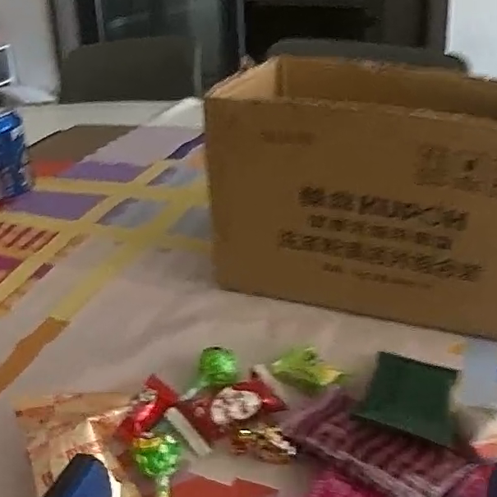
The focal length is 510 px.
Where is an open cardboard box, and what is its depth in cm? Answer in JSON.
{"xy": [383, 208], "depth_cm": 29.6}
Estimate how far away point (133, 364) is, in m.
0.320
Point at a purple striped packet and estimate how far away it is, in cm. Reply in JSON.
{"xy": [375, 454], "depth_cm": 23.4}
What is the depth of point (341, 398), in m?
0.269
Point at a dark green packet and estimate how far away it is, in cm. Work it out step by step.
Pixel: (407, 397)
Edge pixels: (365, 387), (450, 409)
Apparent span = √((450 - 365)² + (409 - 387)²) = 88 px
Physical span ≈ 4.7 cm
Distance = focal length × physical span / apparent span = 510 × 4.7 / 88 = 27.2 cm
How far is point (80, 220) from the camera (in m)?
0.486
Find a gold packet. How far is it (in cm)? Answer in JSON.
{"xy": [71, 430], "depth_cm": 22.7}
